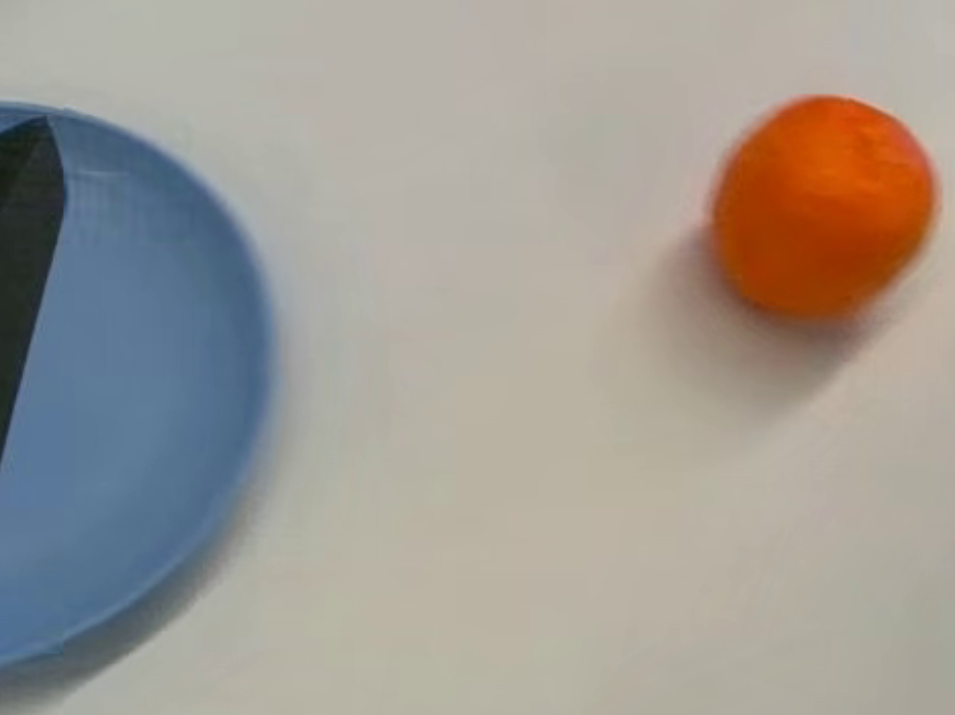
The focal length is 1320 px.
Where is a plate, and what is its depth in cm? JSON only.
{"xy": [152, 356], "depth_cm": 43.9}
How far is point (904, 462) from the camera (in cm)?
45.1
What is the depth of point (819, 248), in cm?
43.2
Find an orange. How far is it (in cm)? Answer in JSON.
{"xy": [825, 203], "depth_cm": 42.7}
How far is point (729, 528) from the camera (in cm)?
43.2
